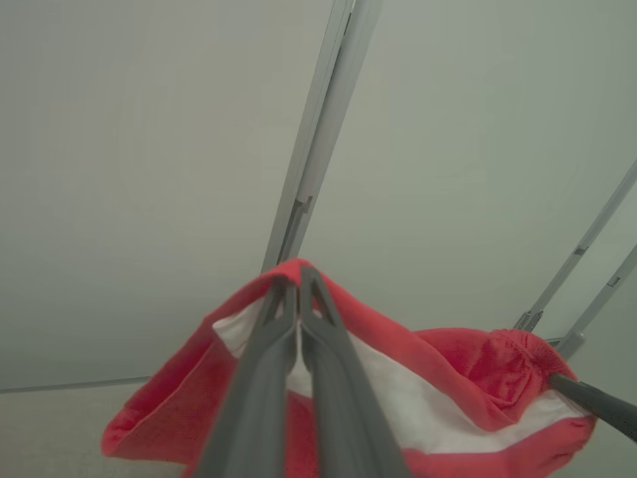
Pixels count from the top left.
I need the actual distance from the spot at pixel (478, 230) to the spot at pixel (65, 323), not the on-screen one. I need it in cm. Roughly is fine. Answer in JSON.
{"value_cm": 88}
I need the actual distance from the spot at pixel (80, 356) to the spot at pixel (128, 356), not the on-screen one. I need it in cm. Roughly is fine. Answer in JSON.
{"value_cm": 8}
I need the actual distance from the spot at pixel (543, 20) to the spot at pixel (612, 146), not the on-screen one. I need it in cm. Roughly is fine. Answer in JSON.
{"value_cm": 50}
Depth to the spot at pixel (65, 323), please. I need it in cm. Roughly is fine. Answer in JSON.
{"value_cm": 51}
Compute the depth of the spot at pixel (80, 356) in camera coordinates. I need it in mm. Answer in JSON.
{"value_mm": 551}
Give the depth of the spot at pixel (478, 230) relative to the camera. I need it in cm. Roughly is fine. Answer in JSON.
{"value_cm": 83}
